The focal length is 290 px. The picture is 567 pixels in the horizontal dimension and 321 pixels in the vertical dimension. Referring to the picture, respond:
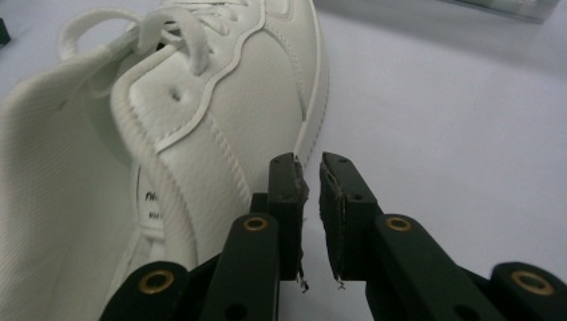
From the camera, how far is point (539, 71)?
0.567 feet

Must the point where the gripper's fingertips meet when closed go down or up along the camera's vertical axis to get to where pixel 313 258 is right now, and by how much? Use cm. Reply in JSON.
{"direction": "down", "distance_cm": 4.7}

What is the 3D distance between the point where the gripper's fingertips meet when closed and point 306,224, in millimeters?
60

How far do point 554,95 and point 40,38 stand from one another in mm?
409

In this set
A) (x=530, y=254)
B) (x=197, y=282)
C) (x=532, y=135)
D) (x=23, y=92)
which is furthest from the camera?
(x=532, y=135)

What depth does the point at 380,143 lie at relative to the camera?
0.572 feet

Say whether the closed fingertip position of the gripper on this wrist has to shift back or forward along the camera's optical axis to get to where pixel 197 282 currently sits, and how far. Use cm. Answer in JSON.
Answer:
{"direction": "back", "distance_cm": 5.2}

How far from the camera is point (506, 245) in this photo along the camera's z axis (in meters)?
0.142

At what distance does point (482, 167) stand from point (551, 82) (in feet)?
0.230

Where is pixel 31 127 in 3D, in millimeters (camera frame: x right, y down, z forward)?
(-82, -11, 94)

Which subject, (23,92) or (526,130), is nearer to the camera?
(23,92)

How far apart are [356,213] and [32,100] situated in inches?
4.08

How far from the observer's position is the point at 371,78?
193mm

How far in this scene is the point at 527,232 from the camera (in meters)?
0.143

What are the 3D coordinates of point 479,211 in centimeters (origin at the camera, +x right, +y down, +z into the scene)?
(10.2, 2.7, 15.0)

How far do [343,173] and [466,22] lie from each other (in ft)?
0.585

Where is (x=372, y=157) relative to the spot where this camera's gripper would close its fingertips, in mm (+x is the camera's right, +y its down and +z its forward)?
(44, -8, 59)

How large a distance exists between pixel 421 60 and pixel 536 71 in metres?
0.064

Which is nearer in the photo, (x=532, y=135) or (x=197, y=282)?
(x=197, y=282)

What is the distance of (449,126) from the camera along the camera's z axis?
17.0cm

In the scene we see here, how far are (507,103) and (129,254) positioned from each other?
0.221 meters

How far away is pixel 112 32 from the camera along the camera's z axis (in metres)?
0.259

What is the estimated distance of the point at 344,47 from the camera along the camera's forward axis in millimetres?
206

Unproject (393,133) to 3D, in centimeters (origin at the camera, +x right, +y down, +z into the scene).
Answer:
(6.7, -1.6, 17.5)

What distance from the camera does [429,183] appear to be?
160 millimetres

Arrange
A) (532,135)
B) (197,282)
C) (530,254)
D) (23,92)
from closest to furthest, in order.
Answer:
(197,282)
(23,92)
(530,254)
(532,135)

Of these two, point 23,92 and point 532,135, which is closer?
point 23,92
